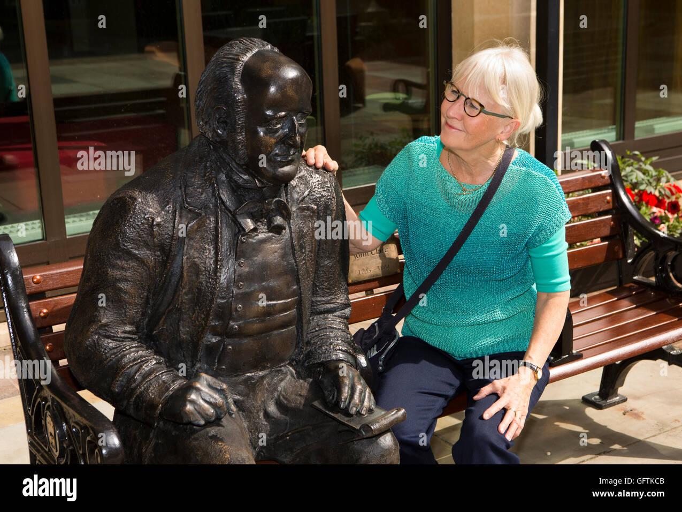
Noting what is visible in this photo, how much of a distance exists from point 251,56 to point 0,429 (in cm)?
259

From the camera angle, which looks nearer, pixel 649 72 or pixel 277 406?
pixel 277 406

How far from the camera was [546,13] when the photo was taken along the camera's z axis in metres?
5.31

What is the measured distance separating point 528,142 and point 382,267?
2440 mm

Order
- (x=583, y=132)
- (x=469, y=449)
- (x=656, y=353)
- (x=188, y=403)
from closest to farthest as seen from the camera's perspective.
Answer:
(x=188, y=403), (x=469, y=449), (x=656, y=353), (x=583, y=132)

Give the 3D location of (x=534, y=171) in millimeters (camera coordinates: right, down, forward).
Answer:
(675, -295, 3041)

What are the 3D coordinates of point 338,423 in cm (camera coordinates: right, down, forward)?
(-1, 49, 253)

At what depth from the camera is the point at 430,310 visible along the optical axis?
314 cm

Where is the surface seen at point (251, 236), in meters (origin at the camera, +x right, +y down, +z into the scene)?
(-0.25, -0.06, 2.48)

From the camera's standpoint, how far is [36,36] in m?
4.94

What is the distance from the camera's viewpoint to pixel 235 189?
2.49 meters

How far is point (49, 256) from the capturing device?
5.27 m

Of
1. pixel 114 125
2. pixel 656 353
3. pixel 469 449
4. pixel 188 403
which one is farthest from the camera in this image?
pixel 114 125

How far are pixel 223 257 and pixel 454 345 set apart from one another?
1019 mm

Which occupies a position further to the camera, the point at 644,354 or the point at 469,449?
the point at 644,354

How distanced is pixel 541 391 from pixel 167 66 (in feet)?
11.4

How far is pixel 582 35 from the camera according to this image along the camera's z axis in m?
7.40

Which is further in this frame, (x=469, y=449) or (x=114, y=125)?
(x=114, y=125)

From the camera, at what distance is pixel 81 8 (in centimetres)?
520

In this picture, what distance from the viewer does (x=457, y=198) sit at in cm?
304

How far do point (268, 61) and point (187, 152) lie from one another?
37 cm

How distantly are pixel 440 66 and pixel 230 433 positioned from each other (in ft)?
15.2

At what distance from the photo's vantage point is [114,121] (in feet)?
18.1
